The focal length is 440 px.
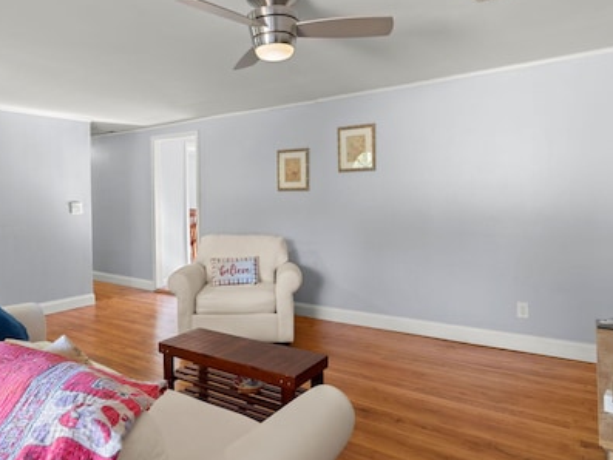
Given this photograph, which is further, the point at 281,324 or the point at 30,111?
the point at 30,111

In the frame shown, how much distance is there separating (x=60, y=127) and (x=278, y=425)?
15.9 ft

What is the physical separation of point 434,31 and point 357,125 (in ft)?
5.24

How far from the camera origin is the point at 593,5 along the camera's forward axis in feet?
7.80

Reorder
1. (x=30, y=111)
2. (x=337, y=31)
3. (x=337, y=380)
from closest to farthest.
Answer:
(x=337, y=31), (x=337, y=380), (x=30, y=111)

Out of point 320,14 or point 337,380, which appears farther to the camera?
point 337,380

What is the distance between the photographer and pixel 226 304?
353 cm

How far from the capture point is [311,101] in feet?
14.6

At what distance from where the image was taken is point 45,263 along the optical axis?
470cm

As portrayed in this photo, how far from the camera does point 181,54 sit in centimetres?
287

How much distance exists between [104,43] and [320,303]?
304cm

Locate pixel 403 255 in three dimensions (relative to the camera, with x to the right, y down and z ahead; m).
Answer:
(0.85, 0.22, 4.06)

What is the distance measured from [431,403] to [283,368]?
109cm

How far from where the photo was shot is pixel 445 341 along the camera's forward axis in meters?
3.84

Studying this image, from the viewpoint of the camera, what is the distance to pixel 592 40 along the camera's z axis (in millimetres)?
2945

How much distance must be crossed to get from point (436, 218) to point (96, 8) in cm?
296

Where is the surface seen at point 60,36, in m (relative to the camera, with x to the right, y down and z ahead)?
(-1.44, -1.13, 2.44)

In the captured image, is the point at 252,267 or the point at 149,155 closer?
the point at 252,267

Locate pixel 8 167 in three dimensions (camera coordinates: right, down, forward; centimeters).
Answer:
(-309, -65, 433)

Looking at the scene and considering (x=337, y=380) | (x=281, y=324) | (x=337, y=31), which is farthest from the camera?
(x=281, y=324)

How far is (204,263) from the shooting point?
4096 millimetres

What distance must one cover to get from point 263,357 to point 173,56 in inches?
80.4

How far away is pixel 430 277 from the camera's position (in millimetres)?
3942
